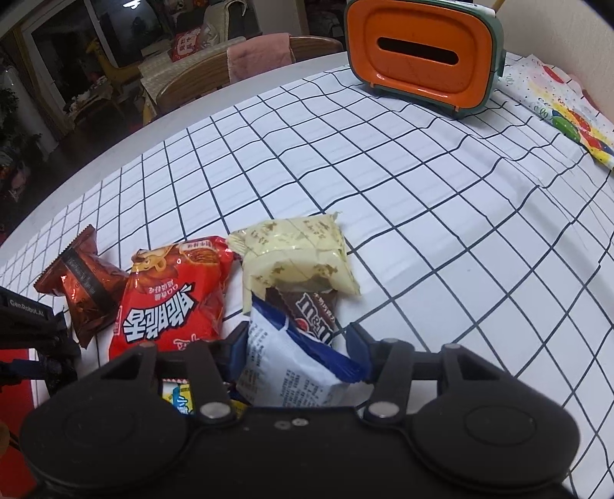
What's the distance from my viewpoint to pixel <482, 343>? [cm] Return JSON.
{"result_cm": 15}
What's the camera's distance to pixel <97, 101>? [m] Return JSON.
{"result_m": 2.10}
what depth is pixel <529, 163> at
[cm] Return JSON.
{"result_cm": 22}
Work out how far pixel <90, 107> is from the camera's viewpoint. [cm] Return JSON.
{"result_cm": 210}
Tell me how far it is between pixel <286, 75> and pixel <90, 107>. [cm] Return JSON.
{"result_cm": 308}
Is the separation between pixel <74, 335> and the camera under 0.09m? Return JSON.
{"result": false}
